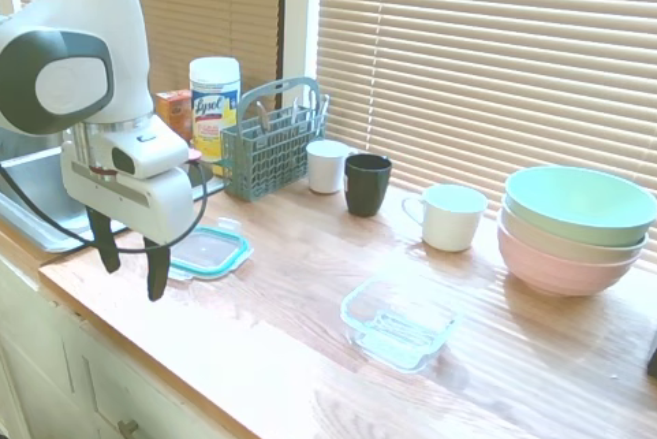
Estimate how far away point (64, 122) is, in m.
0.458
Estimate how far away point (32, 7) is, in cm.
45.0
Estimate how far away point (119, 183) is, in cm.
58.0
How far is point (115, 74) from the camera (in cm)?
48.4
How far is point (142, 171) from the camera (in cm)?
51.3
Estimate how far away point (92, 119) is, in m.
0.529
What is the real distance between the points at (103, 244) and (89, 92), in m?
0.252
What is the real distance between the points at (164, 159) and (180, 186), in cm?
3.4
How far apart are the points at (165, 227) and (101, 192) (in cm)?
11.2
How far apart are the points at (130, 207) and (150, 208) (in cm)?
3.7
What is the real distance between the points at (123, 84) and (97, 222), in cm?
20.5
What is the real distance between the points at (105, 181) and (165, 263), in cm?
11.5
